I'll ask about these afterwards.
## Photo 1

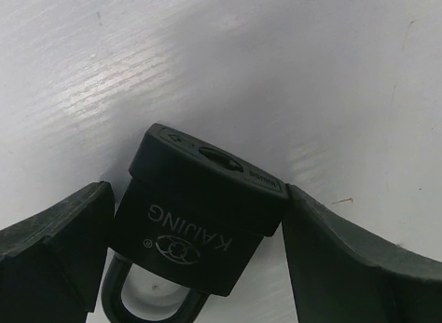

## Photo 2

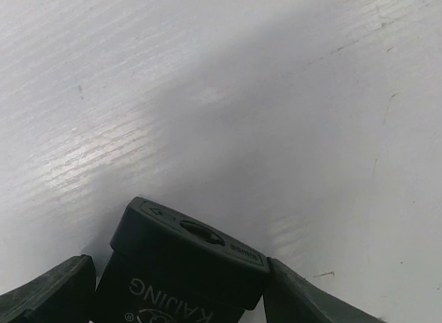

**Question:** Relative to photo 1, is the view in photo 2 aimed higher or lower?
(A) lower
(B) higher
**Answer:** (B) higher

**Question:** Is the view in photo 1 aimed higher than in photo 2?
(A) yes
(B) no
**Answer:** (B) no

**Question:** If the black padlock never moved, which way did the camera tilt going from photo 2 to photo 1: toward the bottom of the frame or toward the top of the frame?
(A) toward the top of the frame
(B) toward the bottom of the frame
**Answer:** (B) toward the bottom of the frame

